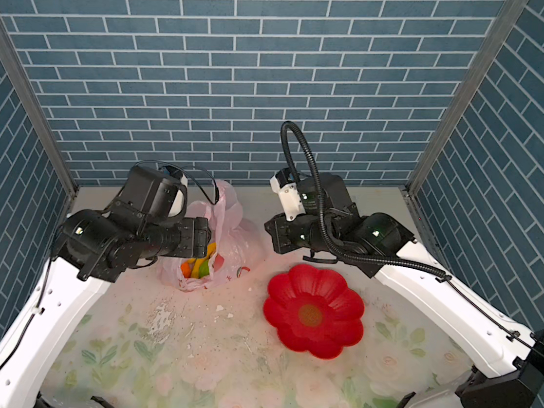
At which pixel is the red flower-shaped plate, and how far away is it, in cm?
(314, 311), 94.7 cm
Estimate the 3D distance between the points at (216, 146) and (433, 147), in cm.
67.9
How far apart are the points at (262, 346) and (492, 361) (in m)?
0.536
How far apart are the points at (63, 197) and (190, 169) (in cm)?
45.4
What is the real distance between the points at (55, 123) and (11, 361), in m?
0.883
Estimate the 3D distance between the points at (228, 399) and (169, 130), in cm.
76.1
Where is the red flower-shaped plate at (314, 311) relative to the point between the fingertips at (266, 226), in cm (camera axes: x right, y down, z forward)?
14.8, 22.8, 21.2
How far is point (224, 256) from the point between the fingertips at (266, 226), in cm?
19.5
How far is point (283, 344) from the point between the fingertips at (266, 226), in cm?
30.2
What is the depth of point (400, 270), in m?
0.464
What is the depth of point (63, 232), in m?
0.419
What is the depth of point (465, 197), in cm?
100.2
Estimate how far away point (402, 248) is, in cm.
48.2
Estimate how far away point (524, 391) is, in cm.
39.3
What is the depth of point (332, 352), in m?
0.836
